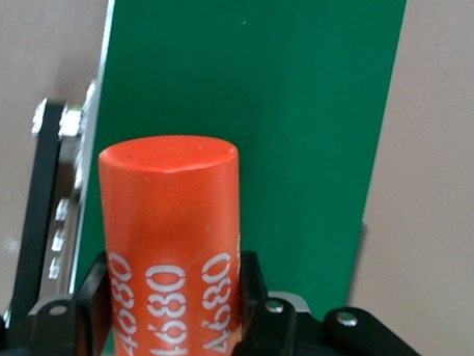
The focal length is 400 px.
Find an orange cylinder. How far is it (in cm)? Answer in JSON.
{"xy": [169, 186], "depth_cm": 11.6}
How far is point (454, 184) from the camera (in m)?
0.326
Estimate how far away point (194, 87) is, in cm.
18.7
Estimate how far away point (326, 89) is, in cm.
20.2
